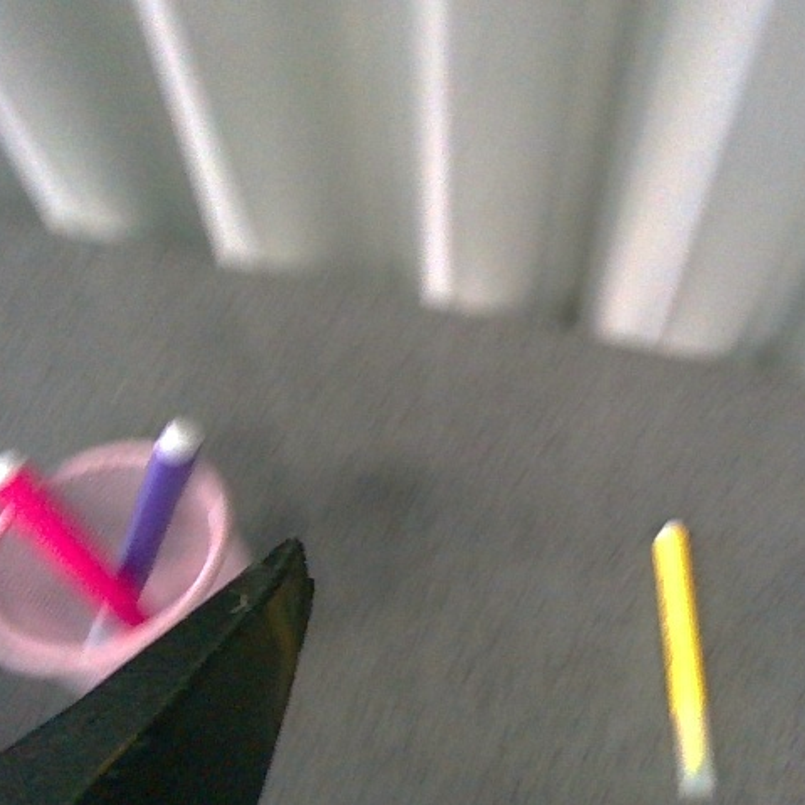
Q: Does the pink pen @ <7, 486> need moving right or left to be centred horizontally in the frame?
A: Right
Q: Toward the pink cup @ <29, 620>, does the pink pen @ <7, 486> need to move up or down in the image?
A: Down
Q: Which lateral direction should the pink cup @ <29, 620> be displaced in so that it is horizontally centred in the frame, the camera remaining stationary?
A: Right
Q: Does a forward move of 7 cm take the gripper's fingertips past the pink pen @ <7, 486>? Reply YES or NO.
A: NO
